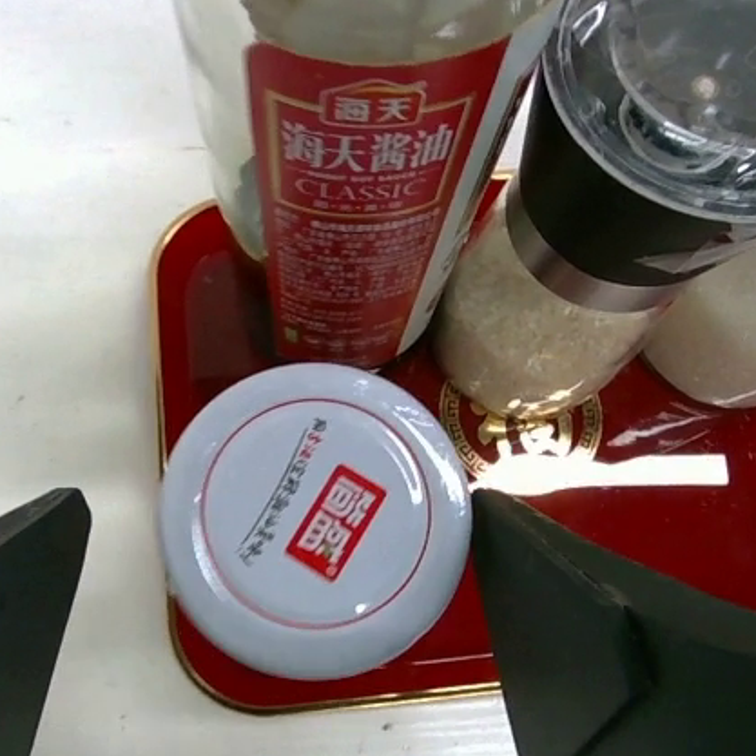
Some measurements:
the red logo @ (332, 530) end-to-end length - 2.0cm
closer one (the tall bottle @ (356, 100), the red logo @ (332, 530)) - the tall bottle
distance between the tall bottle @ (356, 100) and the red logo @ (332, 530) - 7.6cm
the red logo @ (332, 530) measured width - 1.1cm
